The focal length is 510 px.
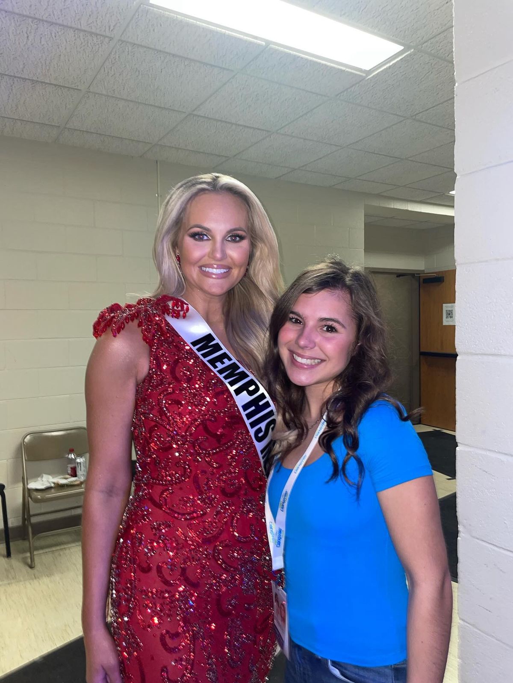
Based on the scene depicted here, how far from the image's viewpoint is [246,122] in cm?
321

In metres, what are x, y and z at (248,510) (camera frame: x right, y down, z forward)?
(-0.02, 0.37, 1.12)

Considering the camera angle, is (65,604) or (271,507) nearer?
(271,507)

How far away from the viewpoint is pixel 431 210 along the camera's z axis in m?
5.68

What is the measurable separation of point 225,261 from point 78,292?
272 cm

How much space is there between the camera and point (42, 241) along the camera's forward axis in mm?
3512

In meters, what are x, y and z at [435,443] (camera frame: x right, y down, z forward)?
(2.12, 1.21, 6.00)

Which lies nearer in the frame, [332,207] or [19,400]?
[19,400]

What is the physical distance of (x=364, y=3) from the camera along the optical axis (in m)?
2.01

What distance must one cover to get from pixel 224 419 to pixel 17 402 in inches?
111

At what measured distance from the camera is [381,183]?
4.64 meters

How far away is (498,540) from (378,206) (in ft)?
14.9

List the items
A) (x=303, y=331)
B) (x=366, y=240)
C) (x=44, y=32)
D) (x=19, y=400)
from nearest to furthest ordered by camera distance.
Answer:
1. (x=303, y=331)
2. (x=44, y=32)
3. (x=19, y=400)
4. (x=366, y=240)

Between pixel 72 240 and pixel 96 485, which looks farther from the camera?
pixel 72 240

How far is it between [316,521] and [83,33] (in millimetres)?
2237

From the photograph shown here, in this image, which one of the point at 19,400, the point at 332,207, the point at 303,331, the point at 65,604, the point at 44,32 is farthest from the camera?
the point at 332,207

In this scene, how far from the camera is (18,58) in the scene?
2365mm

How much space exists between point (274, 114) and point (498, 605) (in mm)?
2810

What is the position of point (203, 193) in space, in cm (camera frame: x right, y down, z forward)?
(-13, -36, 125)

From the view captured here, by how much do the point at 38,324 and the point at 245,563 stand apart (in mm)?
2921

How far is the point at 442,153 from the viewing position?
3.83 meters

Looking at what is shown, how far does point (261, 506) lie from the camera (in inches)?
45.2

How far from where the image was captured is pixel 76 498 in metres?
3.67
